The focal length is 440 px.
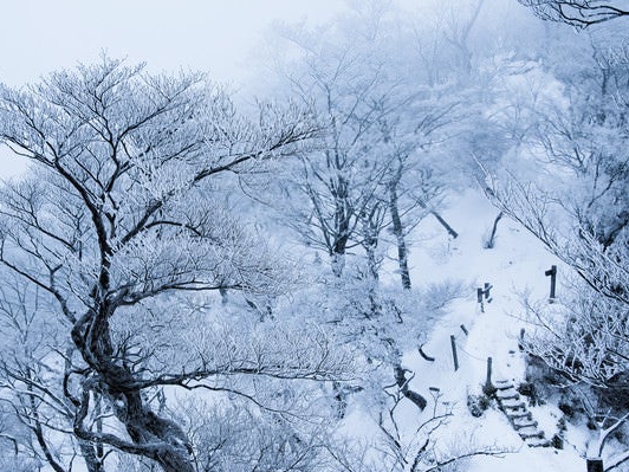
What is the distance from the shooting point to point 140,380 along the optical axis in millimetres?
4503

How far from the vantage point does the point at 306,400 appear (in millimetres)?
7965

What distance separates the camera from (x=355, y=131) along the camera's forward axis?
11.1 metres

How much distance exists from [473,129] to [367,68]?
14.8 ft

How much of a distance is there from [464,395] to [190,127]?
31.8 ft

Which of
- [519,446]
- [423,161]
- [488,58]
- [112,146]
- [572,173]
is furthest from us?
[488,58]

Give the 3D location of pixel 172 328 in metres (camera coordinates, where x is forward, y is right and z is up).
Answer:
(5.27, -1.81, -1.16)

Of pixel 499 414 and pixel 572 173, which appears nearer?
pixel 499 414

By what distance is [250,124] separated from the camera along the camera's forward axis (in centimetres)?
407

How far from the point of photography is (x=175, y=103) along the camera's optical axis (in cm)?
417

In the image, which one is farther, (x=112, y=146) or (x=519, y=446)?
(x=519, y=446)

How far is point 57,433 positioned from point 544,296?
1590 centimetres

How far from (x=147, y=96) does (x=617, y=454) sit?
1039cm

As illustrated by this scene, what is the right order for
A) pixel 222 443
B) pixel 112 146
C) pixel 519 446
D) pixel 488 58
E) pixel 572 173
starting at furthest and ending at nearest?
pixel 488 58, pixel 572 173, pixel 519 446, pixel 222 443, pixel 112 146

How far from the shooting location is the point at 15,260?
12.2 meters

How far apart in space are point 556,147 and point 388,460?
34.0 feet

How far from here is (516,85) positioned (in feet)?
64.0

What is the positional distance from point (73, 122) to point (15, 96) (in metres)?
0.51

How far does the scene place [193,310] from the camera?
6153mm

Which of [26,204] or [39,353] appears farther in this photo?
[39,353]

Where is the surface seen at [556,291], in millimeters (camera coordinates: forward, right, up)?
(12176, 6084, -1438)

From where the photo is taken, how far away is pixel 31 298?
46.2 feet

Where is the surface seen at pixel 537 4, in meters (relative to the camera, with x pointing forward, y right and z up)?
(4.74, 2.15, 2.28)
